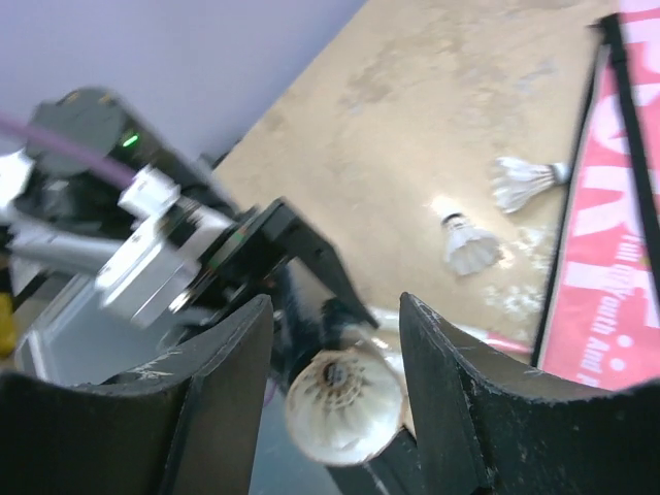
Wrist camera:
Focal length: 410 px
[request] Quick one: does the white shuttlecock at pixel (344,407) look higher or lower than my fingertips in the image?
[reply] lower
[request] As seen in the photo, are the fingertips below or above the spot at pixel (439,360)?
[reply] above
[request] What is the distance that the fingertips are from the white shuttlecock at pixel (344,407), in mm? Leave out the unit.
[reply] 99
